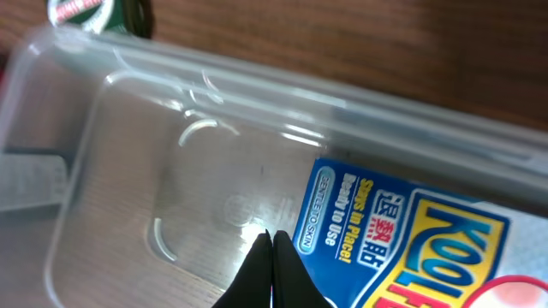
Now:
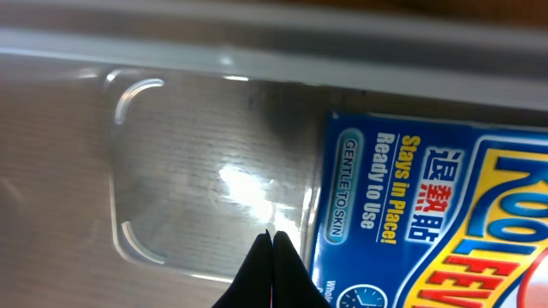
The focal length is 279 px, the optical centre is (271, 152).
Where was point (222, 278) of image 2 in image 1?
[214, 287]
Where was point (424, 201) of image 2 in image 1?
[373, 231]
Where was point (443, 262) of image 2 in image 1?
[387, 289]
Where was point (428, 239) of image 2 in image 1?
[375, 264]
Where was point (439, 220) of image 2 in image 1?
[384, 249]
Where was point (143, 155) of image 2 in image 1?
[188, 170]
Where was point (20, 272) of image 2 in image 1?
[69, 243]
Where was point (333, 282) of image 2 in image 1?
hidden
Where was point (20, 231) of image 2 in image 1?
[83, 209]
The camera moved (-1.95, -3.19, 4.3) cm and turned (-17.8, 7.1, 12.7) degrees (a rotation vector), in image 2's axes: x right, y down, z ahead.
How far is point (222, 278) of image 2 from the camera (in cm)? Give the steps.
Same point in image 1: (214, 287)
Lens distortion: small
Corrected for the turn = (214, 287) rotated by (17.8, -7.1, -12.7) degrees = (205, 206)
Shift in y = 206 - 278 = -72 px
Pixels from centre = 206 - 152 = 54 px
Depth = (focal length × move down - pixels from centre × move ahead) / shift = (279 × (-3.19) - 54 × 4.3) / (-72) = (-890.01 - 232.2) / (-72) = -1122.21 / (-72) = 15.6 cm
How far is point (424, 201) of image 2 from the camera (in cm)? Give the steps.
Same point in image 1: (373, 231)
Lens distortion: small
Corrected for the turn = (373, 231) rotated by (17.8, -7.1, -12.7) degrees = (338, 123)
Shift in x = 338 - 424 = -86 px
Pixels from centre = 338 - 271 = 67 px
Depth = (focal length × move right - pixels from centre × move ahead) / shift = (279 × (-1.95) - 67 × 4.3) / (-86) = (-544.05 - 288.1) / (-86) = -832.15 / (-86) = 9.7 cm
